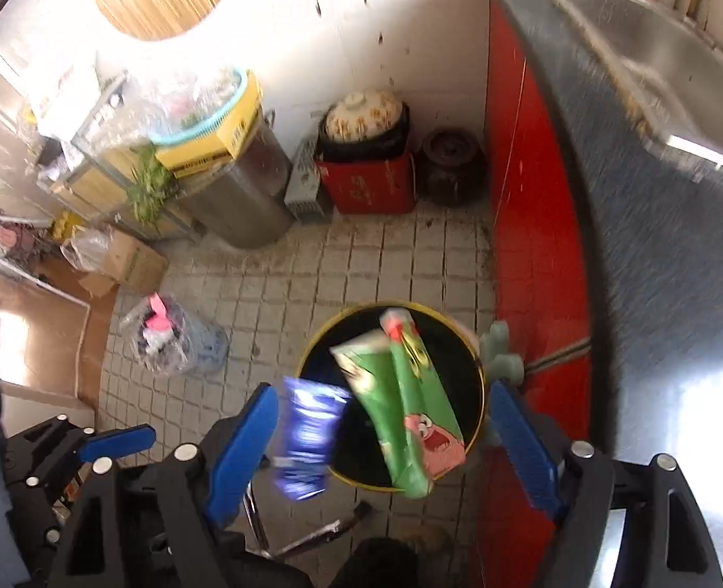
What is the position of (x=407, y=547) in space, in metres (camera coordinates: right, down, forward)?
(0.112, 0.691, 0.665)

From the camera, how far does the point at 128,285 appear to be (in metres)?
1.131

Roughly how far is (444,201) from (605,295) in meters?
0.938

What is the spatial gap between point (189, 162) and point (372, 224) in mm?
647

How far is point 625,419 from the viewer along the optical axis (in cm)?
9.5

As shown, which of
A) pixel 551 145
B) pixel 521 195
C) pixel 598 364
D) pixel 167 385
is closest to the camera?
pixel 598 364

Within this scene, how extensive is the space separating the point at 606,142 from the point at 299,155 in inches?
43.70

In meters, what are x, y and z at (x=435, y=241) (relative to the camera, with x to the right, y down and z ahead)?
(0.243, -0.174, 1.026)

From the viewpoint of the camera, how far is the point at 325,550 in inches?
30.47

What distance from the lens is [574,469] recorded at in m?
0.060

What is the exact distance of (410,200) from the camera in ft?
3.356

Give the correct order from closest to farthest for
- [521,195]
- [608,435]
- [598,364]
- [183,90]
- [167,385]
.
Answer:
[608,435] < [598,364] < [521,195] < [183,90] < [167,385]

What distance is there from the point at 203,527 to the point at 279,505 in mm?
1054

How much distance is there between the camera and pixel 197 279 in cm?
123.5

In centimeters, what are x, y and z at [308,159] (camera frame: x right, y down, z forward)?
(-19.6, -47.9, 106.9)

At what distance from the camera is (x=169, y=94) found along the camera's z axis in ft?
2.011

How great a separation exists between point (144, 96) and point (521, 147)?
36.59 inches

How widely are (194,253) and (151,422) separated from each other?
2.513 feet

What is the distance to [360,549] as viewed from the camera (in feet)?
2.044

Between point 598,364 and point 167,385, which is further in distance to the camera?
point 167,385

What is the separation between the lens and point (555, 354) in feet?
0.955

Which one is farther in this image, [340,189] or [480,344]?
[340,189]

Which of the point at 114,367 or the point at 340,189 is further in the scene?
the point at 114,367
